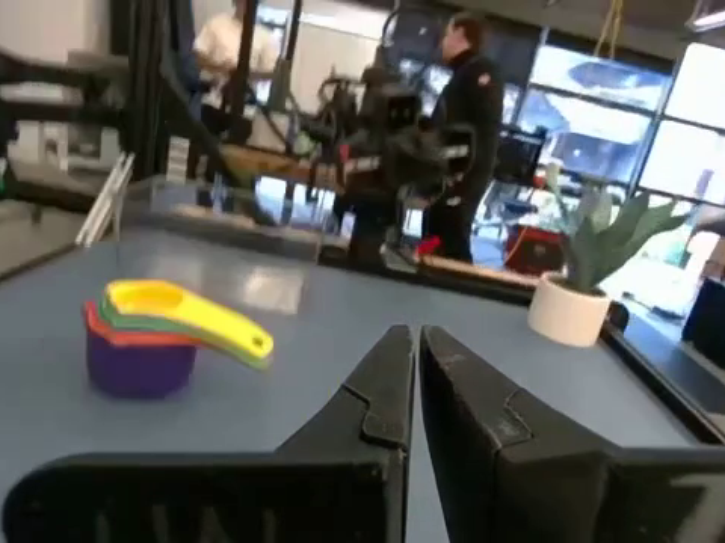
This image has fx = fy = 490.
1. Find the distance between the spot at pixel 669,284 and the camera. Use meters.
4.233 m, roughly.
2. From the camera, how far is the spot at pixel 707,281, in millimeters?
Its depth is about 3500 mm.
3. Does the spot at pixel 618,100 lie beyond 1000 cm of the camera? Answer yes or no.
no
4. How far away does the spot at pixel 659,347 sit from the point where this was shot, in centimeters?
About 322.0 cm.
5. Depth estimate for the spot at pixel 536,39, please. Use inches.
That's 172.1 in.
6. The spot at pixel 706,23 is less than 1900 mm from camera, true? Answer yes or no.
no
